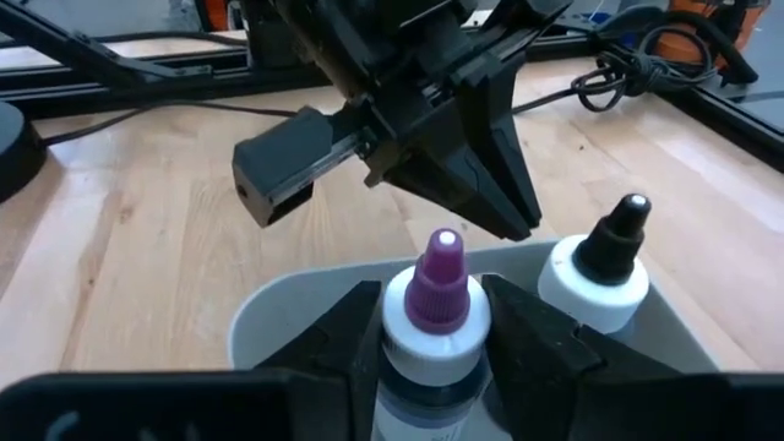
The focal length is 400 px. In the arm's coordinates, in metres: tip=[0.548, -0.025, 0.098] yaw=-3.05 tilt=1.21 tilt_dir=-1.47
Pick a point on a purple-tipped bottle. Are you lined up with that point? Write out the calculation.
Purple-tipped bottle: pixel (437, 305)
Going straight down, the gripper lands at: (422, 430)
Offset right in the picture ≈ 0.000 m
Offset up in the picture ≈ -0.016 m (measured parallel to the ground, though from here the point appears above the landing spot)
Picture right, in the arm's axes = (cos(yaw), sin(yaw)) = (cos(-3.05), sin(-3.05)) = (-0.996, -0.091)
Picture up, in the arm's axes = (-sin(yaw), cos(yaw)) = (0.091, -0.996)
Move = offset right × picture right + offset up × picture up = 0.000 × (-0.996, -0.091) + (-0.016) × (0.091, -0.996) = (-0.001, 0.016) m
New position = tip + move = (0.548, -0.025) + (-0.001, 0.016) = (0.547, -0.009) m
Distance to move = √((-0.001)² + 0.016²) = 0.016 m
Lined up (within 0.02 m)? 0.016 < 0.02, so yes
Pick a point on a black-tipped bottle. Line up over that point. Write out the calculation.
Black-tipped bottle: pixel (598, 272)
Going straight down, the gripper lands at: (422, 430)
Offset right in the picture ≈ 0.045 m
Offset up in the picture ≈ 0.002 m
Picture right, in the arm's axes = (cos(yaw), sin(yaw)) = (cos(-3.05), sin(-3.05)) = (-0.996, -0.091)
Picture up, in the arm's axes = (-sin(yaw), cos(yaw)) = (0.091, -0.996)
Move = offset right × picture right + offset up × picture up = 0.045 × (-0.996, -0.091) + 0.002 × (0.091, -0.996) = (-0.045, -0.006) m
New position = tip + move = (0.548, -0.025) + (-0.045, -0.006) = (0.503, -0.031) m
Distance to move = √((-0.045)² + (-0.006)²) = 0.045 m
Lined up already (within 0.02 m)? 0.045 ≥ 0.02, so no
